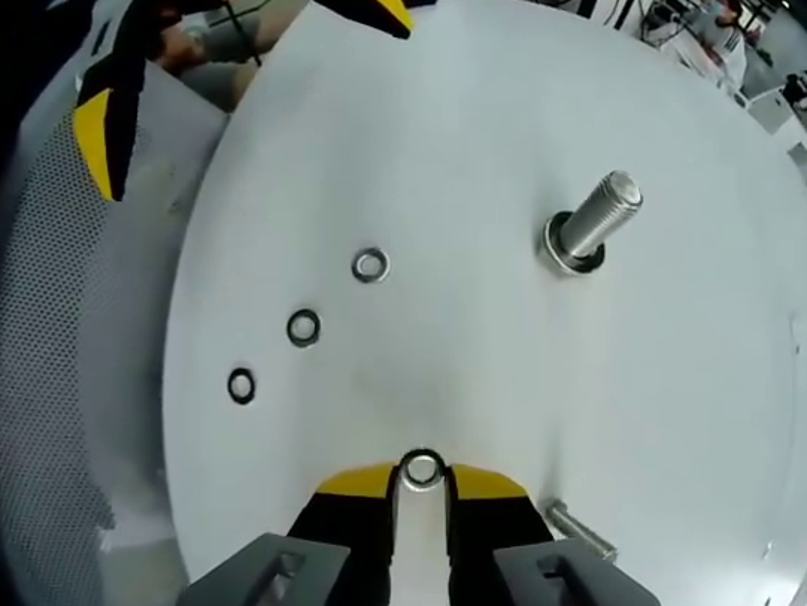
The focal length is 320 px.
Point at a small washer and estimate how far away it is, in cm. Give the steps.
Location: (370, 254)
Opposite edges: (352, 264), (390, 264)
Apparent span = 390 − 352 = 38 px
Real span ≈ 1.9 cm
Depth = focal length × real span / apparent span = 320 × 1.9 / 38 = 16.0 cm
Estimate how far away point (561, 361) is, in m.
0.14
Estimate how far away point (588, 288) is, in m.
0.15
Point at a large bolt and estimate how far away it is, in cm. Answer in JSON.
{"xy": [575, 235], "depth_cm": 12.6}
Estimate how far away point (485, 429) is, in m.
0.14
